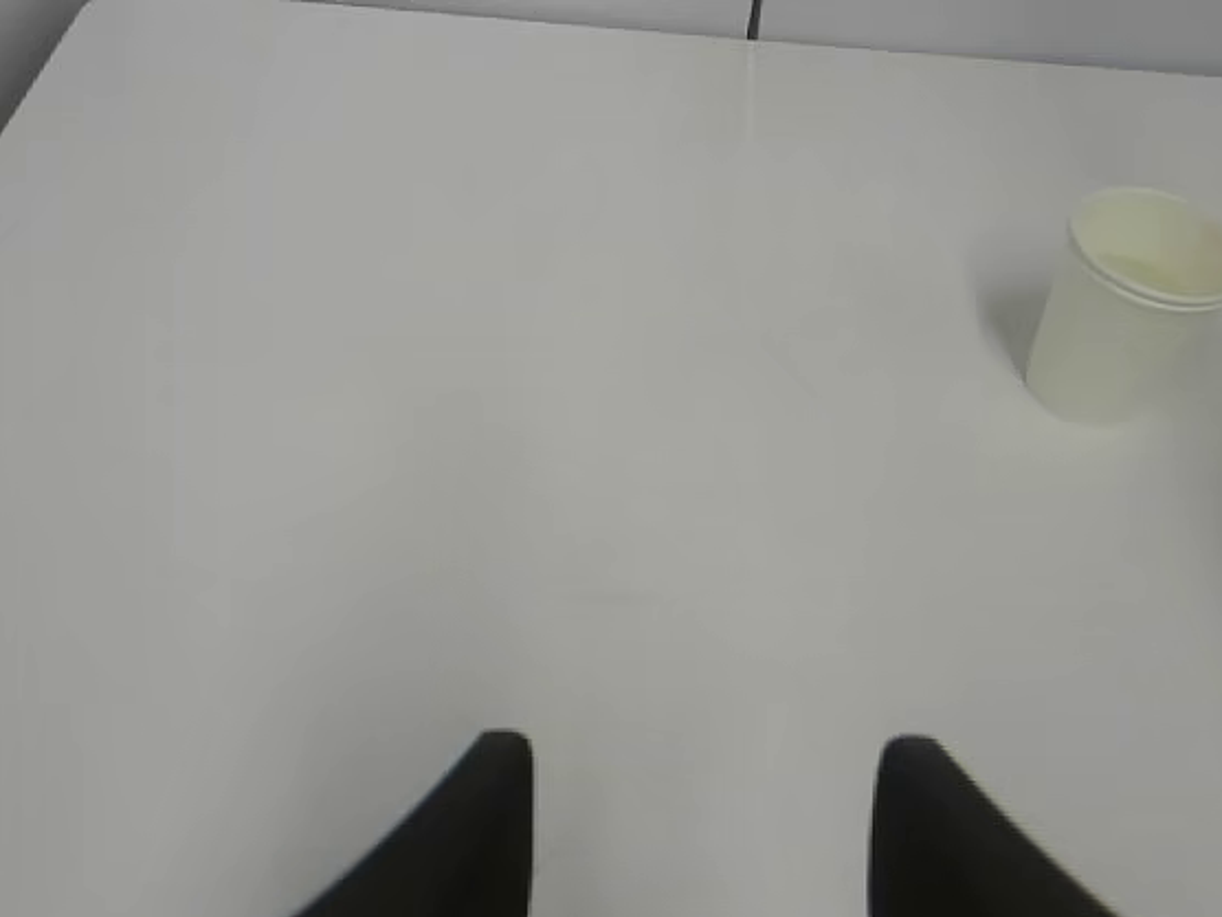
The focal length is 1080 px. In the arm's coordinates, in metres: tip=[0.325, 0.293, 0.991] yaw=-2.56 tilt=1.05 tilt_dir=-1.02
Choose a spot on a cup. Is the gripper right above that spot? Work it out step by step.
Cup: pixel (1150, 264)
Spot straight below the gripper: below the picture
Offset right in the picture ≈ 0.208 m
Offset up in the picture ≈ 0.334 m
Picture right, in the arm's axes = (cos(yaw), sin(yaw)) = (cos(-2.56), sin(-2.56)) = (-0.836, -0.549)
Picture up, in the arm's axes = (-sin(yaw), cos(yaw)) = (0.549, -0.836)
Move = offset right × picture right + offset up × picture up = 0.208 × (-0.836, -0.549) + 0.334 × (0.549, -0.836) = (0.009, -0.393) m
Goal = tip + move = (0.325, 0.293) + (0.009, -0.393) = (0.334, -0.100) m
Length of the move = √(0.009² + (-0.393)²) = 0.393 m
Lined up (within 0.02 m)? 0.393 ≥ 0.02, so no
